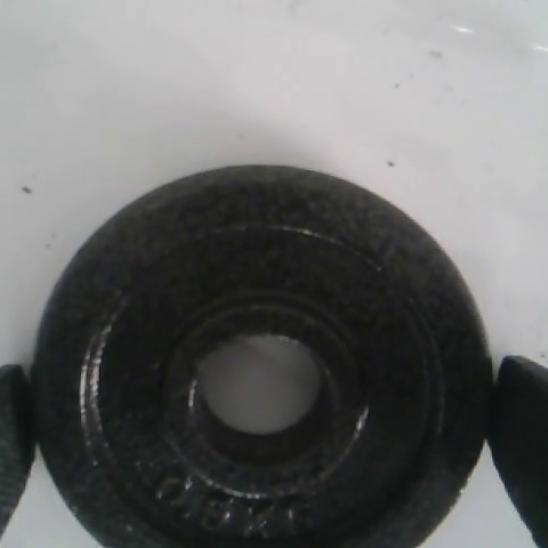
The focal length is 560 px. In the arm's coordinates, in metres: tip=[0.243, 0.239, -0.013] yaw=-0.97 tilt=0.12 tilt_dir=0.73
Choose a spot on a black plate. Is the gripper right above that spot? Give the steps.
Black plate: at (105, 344)
Spot straight below the gripper: (269, 408)
Offset right in the image ≈ -0.029 m
Offset up in the image ≈ 0.022 m
Image right, in the arm's axes = (cos(yaw), sin(yaw)) = (cos(-0.97), sin(-0.97)) = (0.565, -0.825)
Image up, in the arm's axes = (-sin(yaw), cos(yaw)) = (0.825, 0.565)
Move = offset right * image right + offset up * image up = -0.029 * (0.565, -0.825) + 0.022 * (0.825, 0.565) = (0.002, 0.036) m
Target = tip + move = (0.243, 0.239) + (0.002, 0.036) = (0.245, 0.275) m
Length of the move = sqrt(0.002^2 + 0.036^2) = 0.036 m
Lined up (within 0.02 m)? 0.036 >= 0.02, so no
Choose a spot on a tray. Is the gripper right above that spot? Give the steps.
Tray: at (242, 80)
Spot straight below the gripper: (269, 408)
Offset right in the image ≈ -0.005 m
Offset up in the image ≈ 0.067 m
Image right, in the arm's axes = (cos(yaw), sin(yaw)) = (cos(-0.97), sin(-0.97)) = (0.565, -0.825)
Image up, in the arm's axes = (-sin(yaw), cos(yaw)) = (0.825, 0.565)
Move = offset right * image right + offset up * image up = -0.005 * (0.565, -0.825) + 0.067 * (0.825, 0.565) = (0.052, 0.042) m
Target = tip + move = (0.243, 0.239) + (0.052, 0.042) = (0.295, 0.281) m
Length of the move = sqrt(0.052^2 + 0.042^2) = 0.067 m
Lined up (within 0.02 m)? 0.067 >= 0.02, so no
